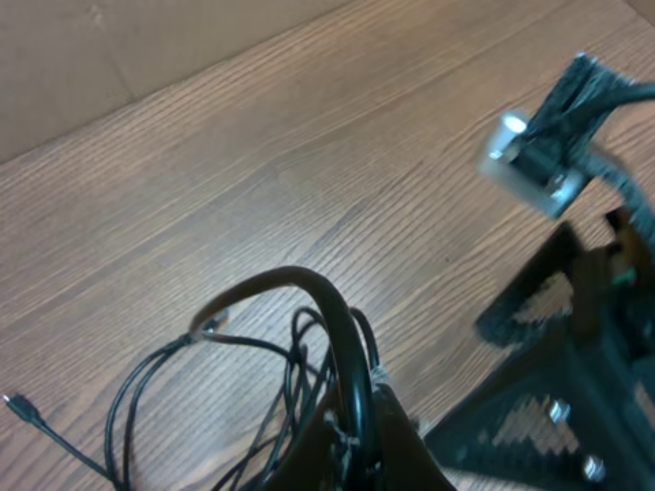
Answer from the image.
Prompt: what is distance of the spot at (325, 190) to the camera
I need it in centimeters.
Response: Looks like 51.7 cm.

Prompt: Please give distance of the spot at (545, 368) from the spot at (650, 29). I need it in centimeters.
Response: 81.5 cm or so.

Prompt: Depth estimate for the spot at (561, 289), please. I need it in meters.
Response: The spot at (561, 289) sits about 0.220 m away.

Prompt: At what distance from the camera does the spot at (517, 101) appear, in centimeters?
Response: Approximately 59.2 cm.

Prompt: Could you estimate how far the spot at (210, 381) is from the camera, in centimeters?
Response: It's roughly 43.3 cm from the lens.

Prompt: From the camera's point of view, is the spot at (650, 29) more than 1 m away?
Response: no

